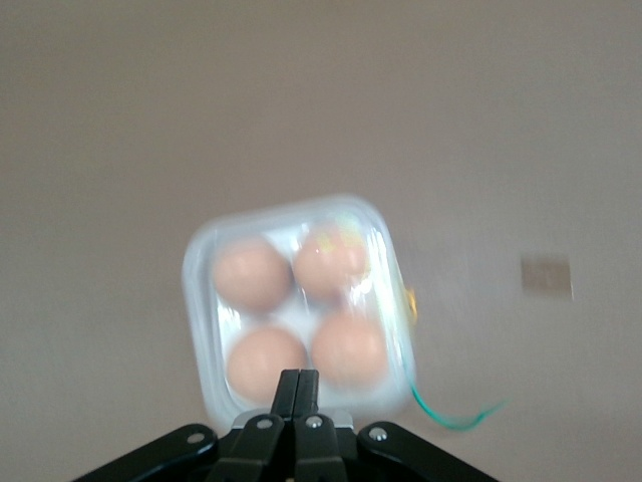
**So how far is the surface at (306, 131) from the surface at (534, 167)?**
160 mm.

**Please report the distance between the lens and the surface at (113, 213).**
281 mm.

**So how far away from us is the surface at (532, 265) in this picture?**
240 mm.

